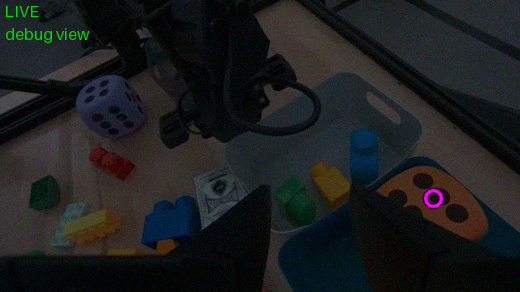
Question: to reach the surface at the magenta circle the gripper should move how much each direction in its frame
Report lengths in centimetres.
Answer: For the jaws to reach the surface at the magenta circle, they need to travel 12.3 centimetres right, 7.6 centimetres down and 12.5 centimetres forward.

